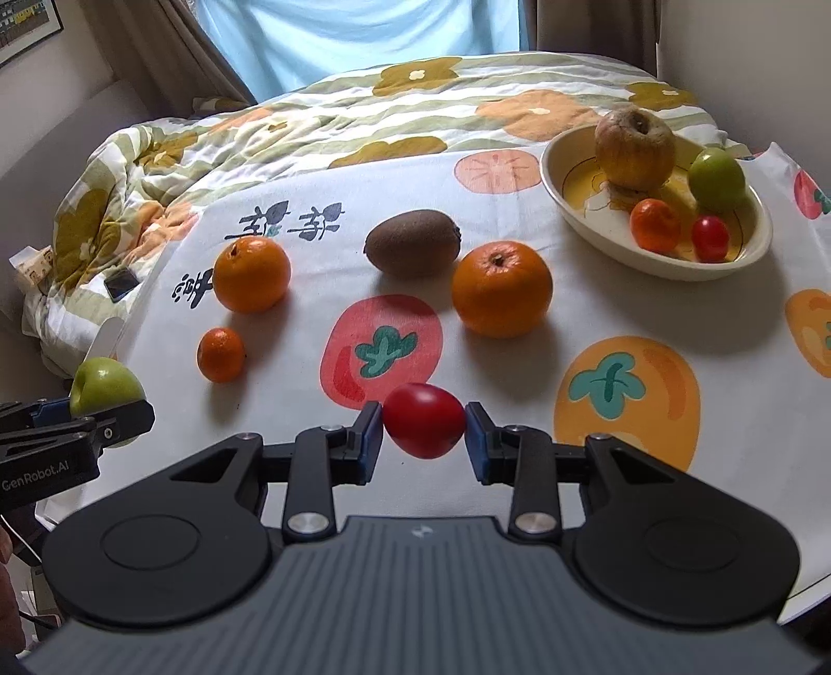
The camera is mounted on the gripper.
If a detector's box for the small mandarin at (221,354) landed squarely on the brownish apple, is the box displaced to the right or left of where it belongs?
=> right
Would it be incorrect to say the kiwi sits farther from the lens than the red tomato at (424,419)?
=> no
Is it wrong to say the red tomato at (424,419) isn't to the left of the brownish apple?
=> yes
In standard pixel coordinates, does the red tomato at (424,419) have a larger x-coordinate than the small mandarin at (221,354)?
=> yes
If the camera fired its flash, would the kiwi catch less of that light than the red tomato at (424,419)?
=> yes
